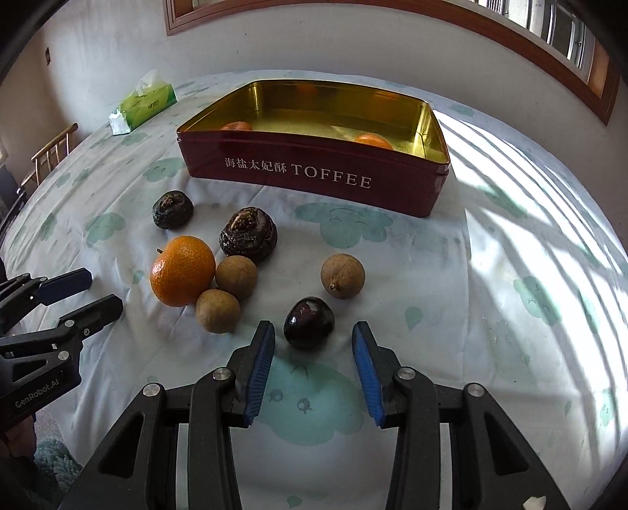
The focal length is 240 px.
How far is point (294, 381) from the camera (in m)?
0.113
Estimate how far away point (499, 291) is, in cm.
13.9
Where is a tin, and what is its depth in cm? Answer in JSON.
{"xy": [310, 179], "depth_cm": 17.8}
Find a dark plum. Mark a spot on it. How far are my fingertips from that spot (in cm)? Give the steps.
Where the fingertips would meet: at (314, 332), depth: about 12.9 cm
Dark plum: at (309, 323), depth: about 11.0 cm
Forward = object depth - fingertip depth = 11.0 - 12.9 = -1.9 cm
Right of the fingertips: about -0.2 cm
Down from the fingertips: about -1.0 cm
Total distance = sqrt(forward^2 + right^2 + down^2) = sqrt((-1.9)^2 + (-0.2)^2 + (-1.0)^2) = 2.2 cm
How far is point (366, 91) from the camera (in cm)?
24.3
